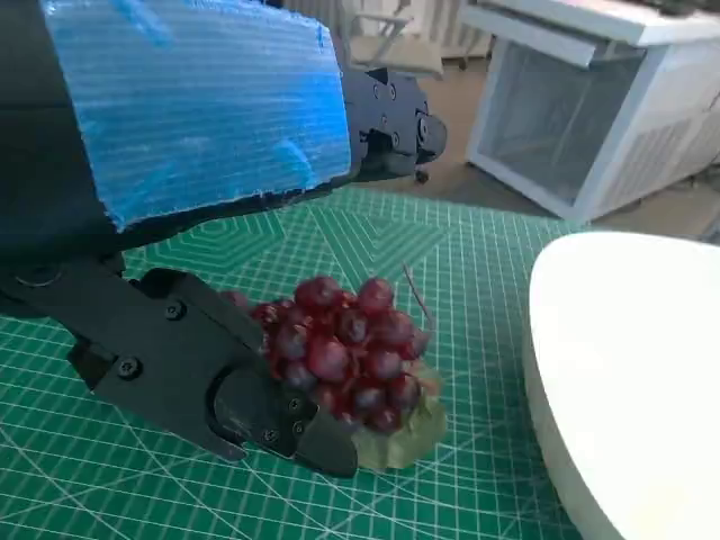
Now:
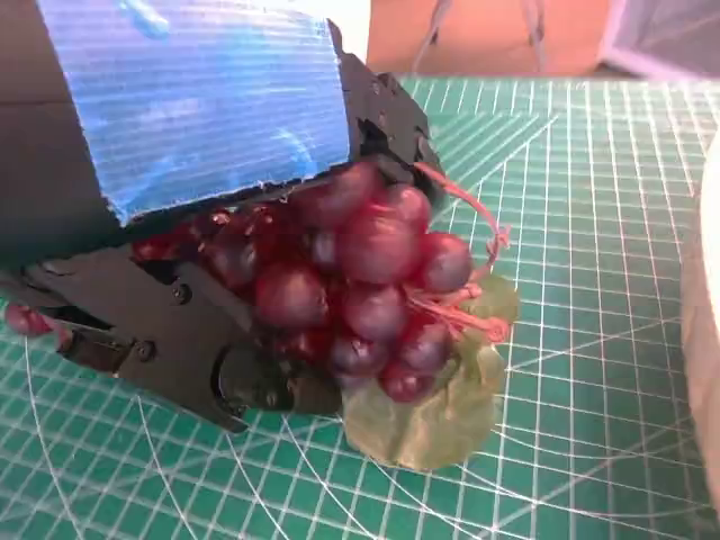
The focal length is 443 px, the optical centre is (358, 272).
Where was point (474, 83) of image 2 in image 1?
[399, 198]
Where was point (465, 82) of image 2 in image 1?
[393, 197]
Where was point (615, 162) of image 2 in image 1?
[488, 263]
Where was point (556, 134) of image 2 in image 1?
[453, 241]
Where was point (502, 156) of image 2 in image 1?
[423, 253]
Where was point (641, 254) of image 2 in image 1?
[503, 320]
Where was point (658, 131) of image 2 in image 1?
[510, 246]
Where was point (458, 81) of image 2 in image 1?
[388, 195]
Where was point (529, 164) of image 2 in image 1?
[439, 260]
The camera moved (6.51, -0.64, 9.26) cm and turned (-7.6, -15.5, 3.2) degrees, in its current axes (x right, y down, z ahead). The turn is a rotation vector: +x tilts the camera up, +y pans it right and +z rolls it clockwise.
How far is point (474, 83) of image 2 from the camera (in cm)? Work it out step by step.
Match in image 1: (399, 198)
Lens distortion: small
Without the rotation = (399, 198) rotated by (7.6, 15.5, -3.2) degrees = (523, 123)
Disparity in x = 523 - 474 = 49 px
Pixels from centre = 523 - 358 = 165 px
Depth = (focal length × move right - pixels from centre × move ahead) / disparity = (443 × 6.51 - 165 × 9.26) / 49 = (2883.93 - 1527.9) / 49 = 1356.03 / 49 = 27.7 cm
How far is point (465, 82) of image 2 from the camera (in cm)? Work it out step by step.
Match in image 1: (393, 197)
Lens distortion: small
Without the rotation = (393, 197) rotated by (7.6, 15.5, -3.2) degrees = (516, 122)
Disparity in x = 516 - 465 = 51 px
Pixels from centre = 516 - 358 = 158 px
Depth = (focal length × move right - pixels from centre × move ahead) / disparity = (443 × 6.51 - 158 × 9.26) / 51 = (2883.93 - 1463.08) / 51 = 1420.85 / 51 = 27.9 cm
